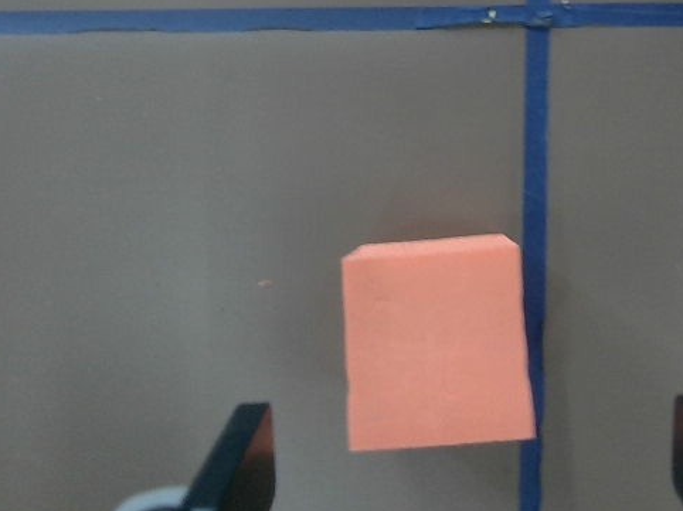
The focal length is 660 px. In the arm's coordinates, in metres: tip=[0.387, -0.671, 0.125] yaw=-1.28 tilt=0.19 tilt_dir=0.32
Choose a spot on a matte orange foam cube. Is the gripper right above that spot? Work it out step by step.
Matte orange foam cube: pixel (434, 307)
Where the gripper would land: (459, 373)
Gap right in the picture ≈ -0.007 m
Gap up in the picture ≈ 0.021 m
Picture right, in the arm's axes = (cos(yaw), sin(yaw)) = (cos(-1.28), sin(-1.28)) = (0.287, -0.958)
Picture up, in the arm's axes = (-sin(yaw), cos(yaw)) = (0.958, 0.287)
Move = gap right · picture right + gap up · picture up = -0.007 · (0.287, -0.958) + 0.021 · (0.958, 0.287) = (0.018, 0.013) m
Goal = tip + move = (0.387, -0.671) + (0.018, 0.013) = (0.405, -0.658) m
Length of the move = √(0.018² + 0.013²) = 0.022 m
Lined up (within 0.02 m)? 0.022 ≥ 0.02, so no
